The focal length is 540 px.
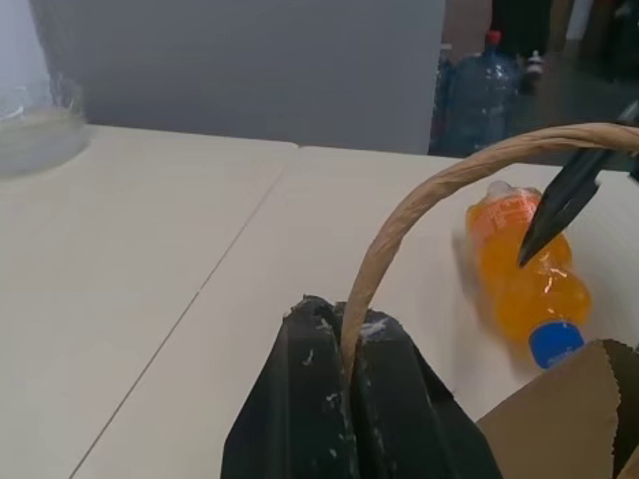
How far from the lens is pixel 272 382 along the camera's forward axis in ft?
0.232

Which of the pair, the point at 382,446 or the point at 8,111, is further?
the point at 8,111

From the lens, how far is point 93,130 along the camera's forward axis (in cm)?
69.7

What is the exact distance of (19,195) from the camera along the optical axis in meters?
0.556

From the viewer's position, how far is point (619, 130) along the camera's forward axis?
0.234 feet

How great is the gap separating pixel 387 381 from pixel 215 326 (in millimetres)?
322

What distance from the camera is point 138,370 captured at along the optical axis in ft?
1.118

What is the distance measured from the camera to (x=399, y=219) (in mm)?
82

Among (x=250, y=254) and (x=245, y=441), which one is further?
(x=250, y=254)

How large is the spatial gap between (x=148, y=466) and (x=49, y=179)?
0.413 m

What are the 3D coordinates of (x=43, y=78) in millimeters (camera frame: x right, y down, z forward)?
(-400, -234, 770)

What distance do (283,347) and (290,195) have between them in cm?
46.0

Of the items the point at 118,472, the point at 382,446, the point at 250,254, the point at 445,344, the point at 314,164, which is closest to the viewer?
the point at 382,446

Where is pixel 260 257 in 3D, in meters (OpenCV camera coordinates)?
(-0.049, 0.015, 0.446)

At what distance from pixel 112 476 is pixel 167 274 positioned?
182 millimetres

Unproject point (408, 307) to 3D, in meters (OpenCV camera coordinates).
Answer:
(0.063, 0.049, 0.384)

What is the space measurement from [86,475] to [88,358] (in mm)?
94

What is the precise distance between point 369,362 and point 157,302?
35.4 centimetres

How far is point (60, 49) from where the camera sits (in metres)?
0.754

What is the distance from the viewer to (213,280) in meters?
0.421

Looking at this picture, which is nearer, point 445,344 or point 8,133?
point 445,344

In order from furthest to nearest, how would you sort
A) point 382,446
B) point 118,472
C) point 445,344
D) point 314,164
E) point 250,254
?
point 314,164, point 250,254, point 445,344, point 118,472, point 382,446

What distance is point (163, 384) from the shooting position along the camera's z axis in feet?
1.084
